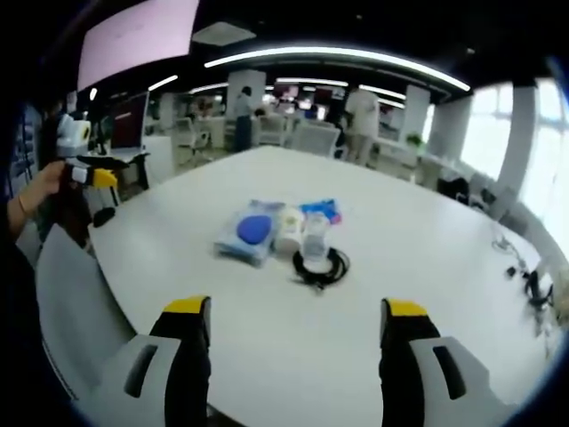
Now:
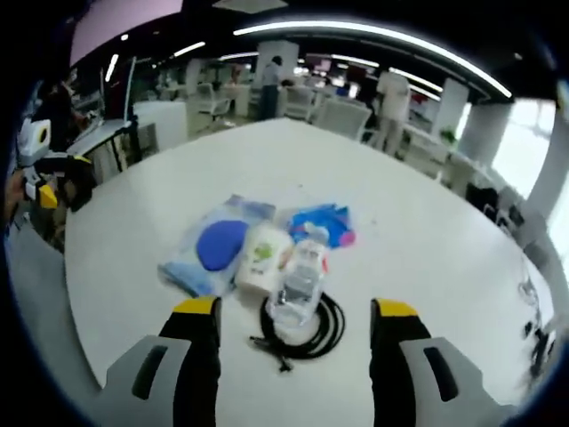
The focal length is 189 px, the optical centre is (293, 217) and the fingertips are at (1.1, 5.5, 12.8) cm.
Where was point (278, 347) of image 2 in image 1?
[310, 277]
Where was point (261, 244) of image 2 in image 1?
[289, 217]
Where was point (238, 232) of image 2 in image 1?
[264, 221]
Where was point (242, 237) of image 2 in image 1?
[268, 223]
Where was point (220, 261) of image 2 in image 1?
[257, 237]
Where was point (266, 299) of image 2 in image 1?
[296, 251]
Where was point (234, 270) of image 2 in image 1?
[271, 239]
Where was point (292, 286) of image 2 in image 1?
[309, 243]
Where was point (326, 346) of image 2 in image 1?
[340, 275]
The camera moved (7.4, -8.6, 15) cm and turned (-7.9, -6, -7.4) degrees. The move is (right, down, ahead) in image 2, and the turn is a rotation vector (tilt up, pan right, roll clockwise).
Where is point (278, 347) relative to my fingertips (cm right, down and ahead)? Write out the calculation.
Match in image 1: (310, 277)
Lens distortion: too large to triangulate
Depth by eye ≈ 18.6 cm
Right of the camera ≈ -1.8 cm
Down from the camera ≈ 15.6 cm
From the fingertips = (right, down, depth) − fingertips = (-1.8, 15.6, 18.6) − (1.1, 5.5, 12.8) = (-2.9, 10.1, 5.8) cm
Is that point where the fingertips would close? no
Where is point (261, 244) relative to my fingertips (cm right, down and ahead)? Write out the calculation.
Match in image 1: (289, 217)
Lens distortion: small
With the camera's turn undone = (289, 217) rotated by (7.9, 6, 7.4) degrees = (311, 192)
Parallax in y = 192 − 244 = -52 px
Pixels from centre = 192 − 217 = -25 px
Depth = (focal length × move down − pixels from centre × move ahead) / parallax = (189 × (-8.6) − (-25) × 15) / (-52) = (-1625.4 − (-375)) / (-52) = -1250.4 / (-52) = 24.0 cm
Right of the camera = (x − centre x) × depth / focal length = (261 − 293) × 24.0 / 189 = -4.1 cm
Down from the camera = (y − centre y) × depth / focal length = (244 − 217) × 24.0 / 189 = 3.4 cm
From the fingertips = (right, down, depth) − fingertips = (-4.1, 3.4, 24.0) − (1.1, 5.5, 12.8) = (-5.2, -2.1, 11.2) cm
Is that point where the fingertips would close? no
